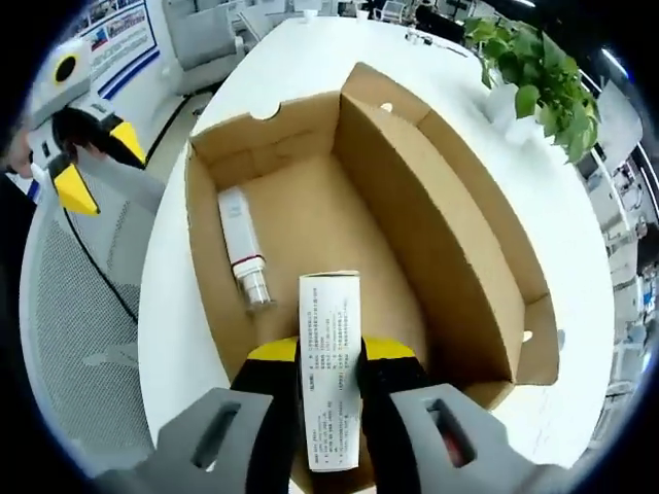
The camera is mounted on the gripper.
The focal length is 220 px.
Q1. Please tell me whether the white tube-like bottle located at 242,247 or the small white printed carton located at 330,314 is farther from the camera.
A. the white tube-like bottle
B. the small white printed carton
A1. A

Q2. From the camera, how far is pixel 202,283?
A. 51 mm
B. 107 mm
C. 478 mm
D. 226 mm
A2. B

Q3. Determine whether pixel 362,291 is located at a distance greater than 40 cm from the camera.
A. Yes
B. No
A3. B

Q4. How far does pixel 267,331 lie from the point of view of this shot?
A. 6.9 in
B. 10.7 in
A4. A

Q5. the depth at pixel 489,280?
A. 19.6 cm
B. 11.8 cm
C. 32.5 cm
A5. B

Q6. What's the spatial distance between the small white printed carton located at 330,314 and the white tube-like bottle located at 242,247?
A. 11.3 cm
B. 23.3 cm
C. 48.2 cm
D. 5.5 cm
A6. A

